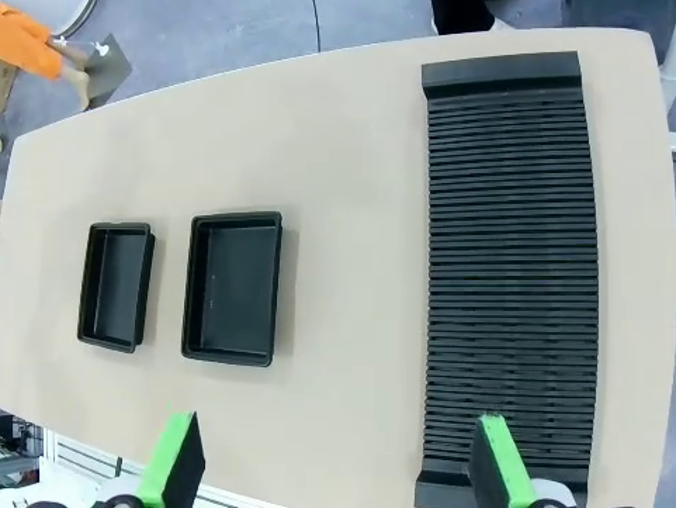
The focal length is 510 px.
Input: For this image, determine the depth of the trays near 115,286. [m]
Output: 0.744 meters
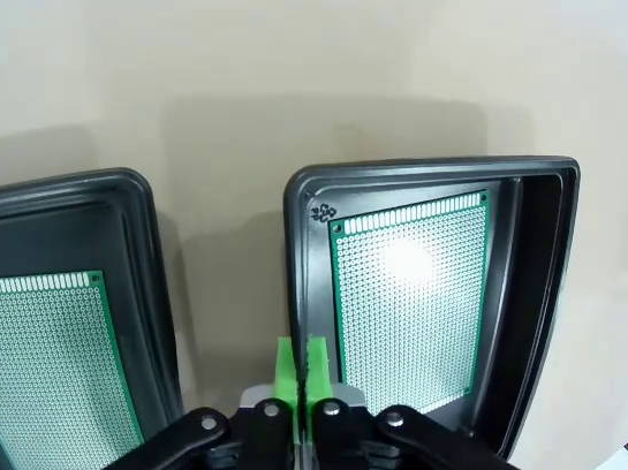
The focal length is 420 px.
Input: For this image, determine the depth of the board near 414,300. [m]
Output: 0.166 meters
